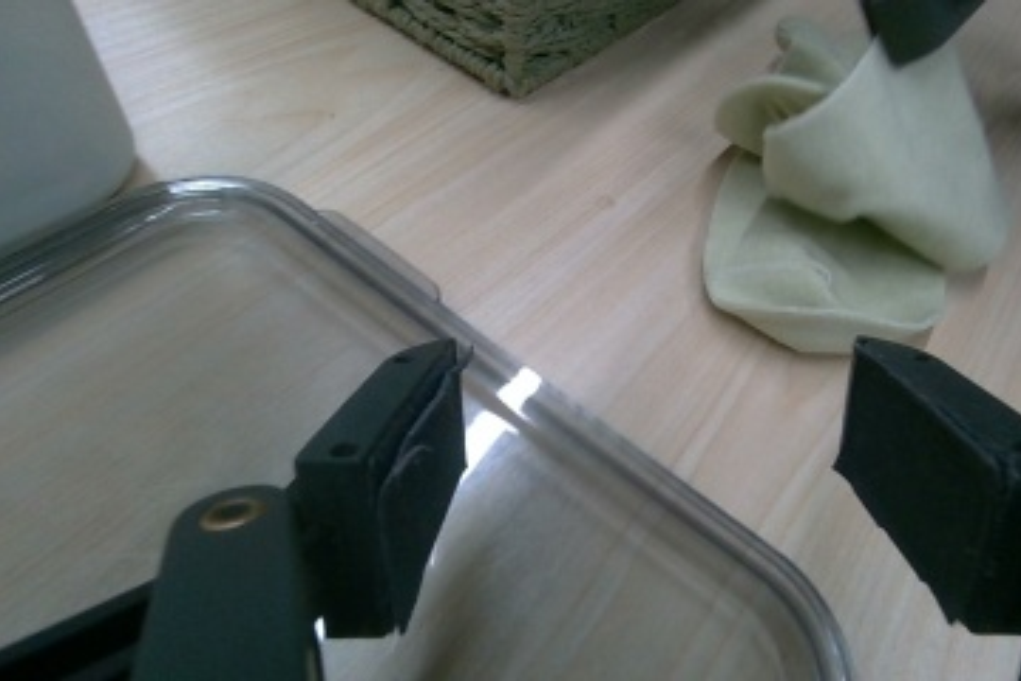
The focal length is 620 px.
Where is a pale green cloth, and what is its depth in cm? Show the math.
Position in the image: (860, 211)
Edge pixels: (846, 350), (871, 45)
Apparent span = sqrt((871 - 846)^2 + (350 - 45)^2) = 306 px
Physical span: about 8.1 cm
Depth = focal length * physical span / apparent span = 620 * 8.1 / 306 = 16.4 cm
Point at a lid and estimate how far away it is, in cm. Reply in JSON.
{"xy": [199, 319], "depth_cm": 14.4}
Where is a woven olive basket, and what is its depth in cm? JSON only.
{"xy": [517, 41], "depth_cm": 19.1}
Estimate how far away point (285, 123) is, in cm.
18.6
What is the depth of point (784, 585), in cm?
13.3
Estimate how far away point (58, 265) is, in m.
0.144
